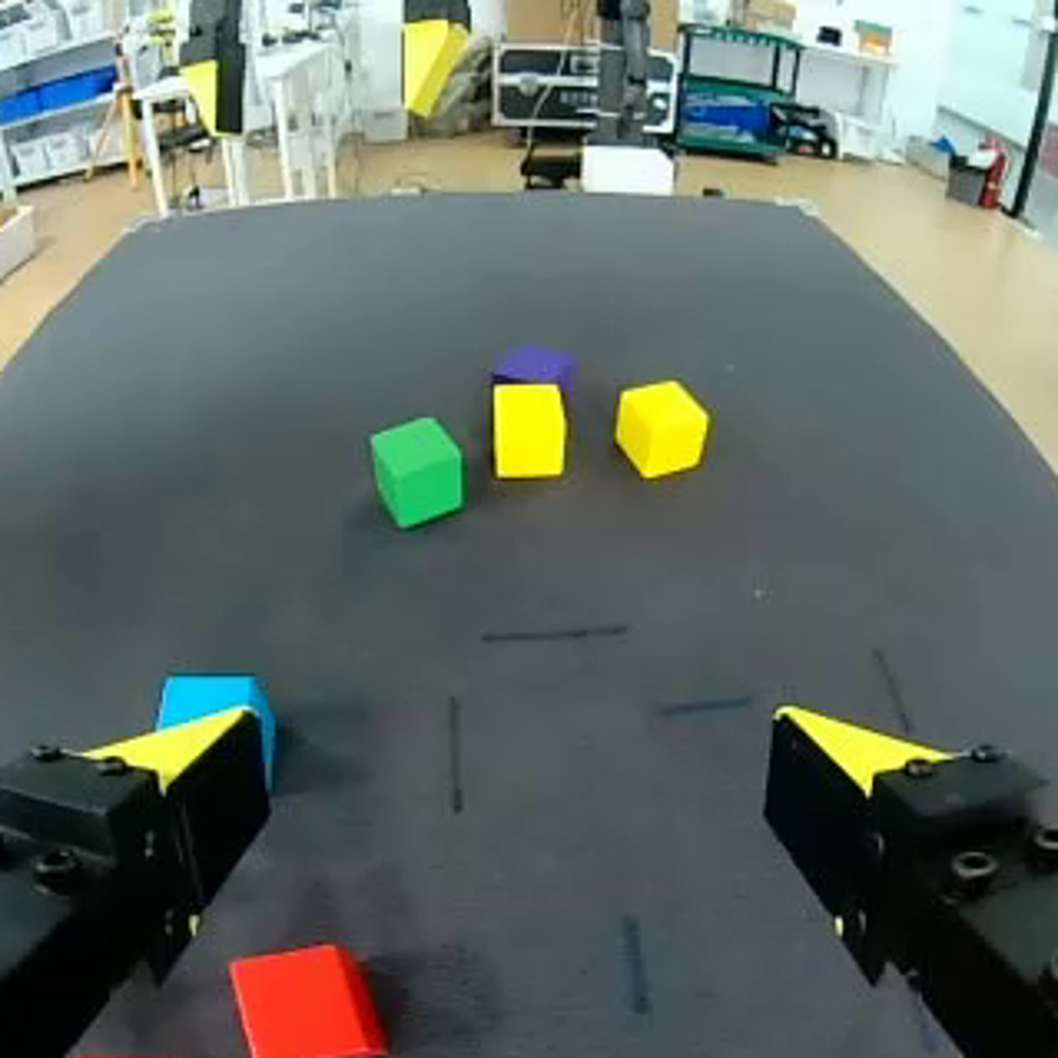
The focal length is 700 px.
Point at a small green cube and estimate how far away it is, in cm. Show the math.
Position in the image: (412, 456)
Edges: (407, 426), (433, 518)
Size in the image = √((433 - 407)² + (518 - 426)²) = 96 px
Physical size ≈ 4.1 cm
Depth = focal length · physical size / size in the image = 700 · 4.1 / 96 = 29.9 cm
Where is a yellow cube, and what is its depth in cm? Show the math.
Position in the image: (664, 422)
Edges: (663, 383), (663, 475)
Size in the image = 475 - 383 = 92 px
Physical size ≈ 4.3 cm
Depth = focal length · physical size / size in the image = 700 · 4.3 / 92 = 32.7 cm
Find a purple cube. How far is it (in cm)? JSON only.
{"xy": [525, 366], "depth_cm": 33.9}
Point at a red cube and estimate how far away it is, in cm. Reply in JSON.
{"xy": [303, 996], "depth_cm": 12.7}
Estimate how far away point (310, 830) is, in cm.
18.9
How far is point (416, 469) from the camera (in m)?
0.28
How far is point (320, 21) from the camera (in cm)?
271.1
